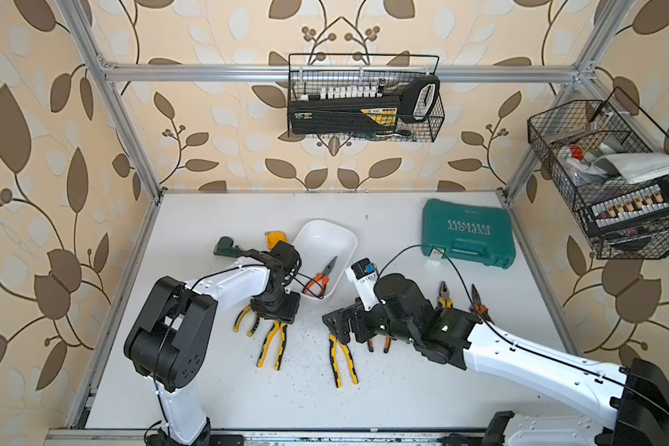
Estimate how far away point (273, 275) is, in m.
0.699
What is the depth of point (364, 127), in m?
0.874
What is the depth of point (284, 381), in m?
0.855
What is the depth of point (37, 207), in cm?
75.0
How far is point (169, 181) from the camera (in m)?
1.245
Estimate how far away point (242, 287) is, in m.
0.603
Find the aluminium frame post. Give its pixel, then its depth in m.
(158, 188), 1.251 m
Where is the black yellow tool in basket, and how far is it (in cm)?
(389, 107), 82.2 cm
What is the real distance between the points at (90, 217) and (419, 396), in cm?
89.5
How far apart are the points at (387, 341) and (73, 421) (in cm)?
74.3
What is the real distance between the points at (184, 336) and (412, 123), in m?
0.746
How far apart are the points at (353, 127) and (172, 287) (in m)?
0.562
